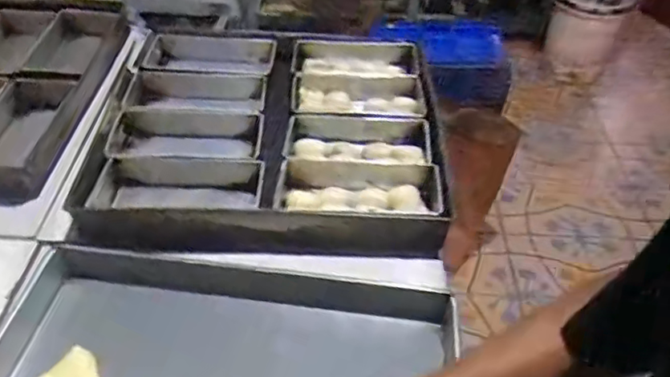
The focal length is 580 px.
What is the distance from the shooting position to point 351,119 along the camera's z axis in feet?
2.812

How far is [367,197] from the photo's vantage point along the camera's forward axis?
2.503 ft

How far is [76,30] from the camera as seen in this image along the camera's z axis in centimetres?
100.8

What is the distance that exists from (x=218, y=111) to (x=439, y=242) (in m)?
0.374

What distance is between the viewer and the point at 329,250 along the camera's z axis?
0.719 m

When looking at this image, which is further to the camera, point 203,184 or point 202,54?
point 202,54

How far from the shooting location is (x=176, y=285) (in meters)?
0.670

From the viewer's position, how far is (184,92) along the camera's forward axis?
907mm

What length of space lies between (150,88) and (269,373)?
1.526 ft

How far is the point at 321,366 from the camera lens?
69.0 cm

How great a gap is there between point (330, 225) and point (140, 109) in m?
0.351

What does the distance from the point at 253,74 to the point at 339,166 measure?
23.7 centimetres

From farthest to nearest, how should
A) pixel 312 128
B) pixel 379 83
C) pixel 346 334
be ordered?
pixel 379 83 → pixel 312 128 → pixel 346 334

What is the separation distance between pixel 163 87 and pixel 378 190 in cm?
38.0

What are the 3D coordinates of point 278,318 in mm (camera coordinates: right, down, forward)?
(-65, 151, 675)

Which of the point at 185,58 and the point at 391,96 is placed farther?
the point at 185,58

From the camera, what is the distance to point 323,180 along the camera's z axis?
785 mm

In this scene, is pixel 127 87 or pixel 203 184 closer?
pixel 203 184

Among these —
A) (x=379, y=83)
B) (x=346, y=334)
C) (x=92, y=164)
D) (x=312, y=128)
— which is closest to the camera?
(x=346, y=334)

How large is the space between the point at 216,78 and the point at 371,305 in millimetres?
457

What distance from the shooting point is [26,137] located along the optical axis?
2.867ft

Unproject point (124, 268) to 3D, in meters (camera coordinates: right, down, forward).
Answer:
(-0.239, 0.091, 0.659)

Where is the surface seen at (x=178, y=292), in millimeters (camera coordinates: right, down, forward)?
(-181, 120, 673)
